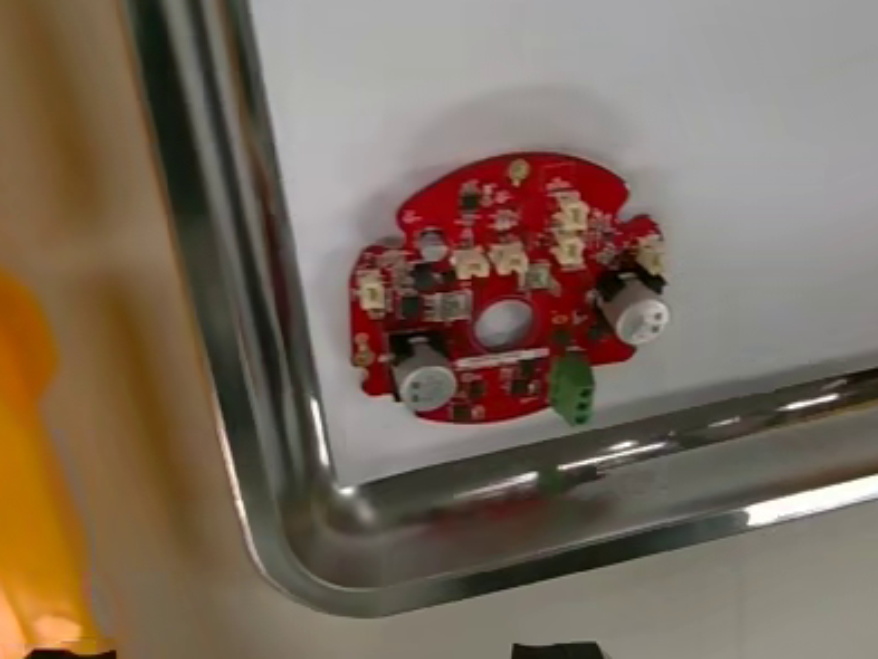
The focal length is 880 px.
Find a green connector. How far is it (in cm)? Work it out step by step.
Pixel: (570, 387)
Endpoints: (570, 351), (570, 425)
Span in pixels = 425 - 351 = 74 px
Real span ≈ 2.2 cm
Distance = focal length * real span / span in pixels = 880 * 2.2 / 74 = 26.2 cm
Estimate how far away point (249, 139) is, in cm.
22.8
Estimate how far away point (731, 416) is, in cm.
28.5
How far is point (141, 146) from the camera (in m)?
0.232
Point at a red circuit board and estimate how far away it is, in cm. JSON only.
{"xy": [548, 233], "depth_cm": 23.9}
